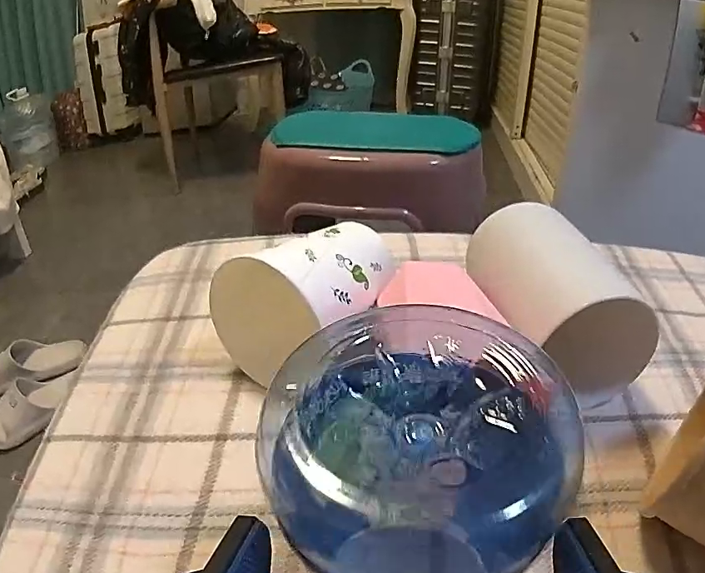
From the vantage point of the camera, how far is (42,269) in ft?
4.627

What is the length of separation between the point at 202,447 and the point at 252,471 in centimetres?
2.9

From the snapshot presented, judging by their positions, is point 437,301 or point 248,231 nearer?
point 437,301

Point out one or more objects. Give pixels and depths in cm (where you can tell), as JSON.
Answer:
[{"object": "pink hexagonal cup", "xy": [439, 299]}, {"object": "plain white cup", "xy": [563, 299], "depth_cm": 20.4}, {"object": "purple stool", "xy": [372, 174], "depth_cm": 66.4}, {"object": "floral white cup", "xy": [297, 299], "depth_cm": 21.5}, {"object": "clear blue plastic cup", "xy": [418, 490]}, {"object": "plaid-covered table", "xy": [114, 490], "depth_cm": 20.1}]

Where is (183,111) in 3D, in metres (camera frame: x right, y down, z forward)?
(-0.751, -0.801, 2.109)

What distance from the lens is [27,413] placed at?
0.851m

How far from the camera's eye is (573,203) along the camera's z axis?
1171 mm

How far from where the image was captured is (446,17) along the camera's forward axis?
75.92 inches

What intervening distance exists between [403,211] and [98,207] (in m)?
1.487

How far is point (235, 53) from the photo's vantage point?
157.0 cm

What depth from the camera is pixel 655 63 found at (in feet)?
3.076

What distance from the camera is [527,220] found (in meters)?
0.258

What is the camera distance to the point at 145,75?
5.126 feet

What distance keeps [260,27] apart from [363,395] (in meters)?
1.842

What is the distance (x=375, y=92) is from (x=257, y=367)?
7.401ft

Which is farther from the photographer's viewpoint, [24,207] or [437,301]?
[24,207]

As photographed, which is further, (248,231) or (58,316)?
(248,231)

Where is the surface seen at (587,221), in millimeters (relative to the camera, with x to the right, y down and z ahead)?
(579, -185, 1193)
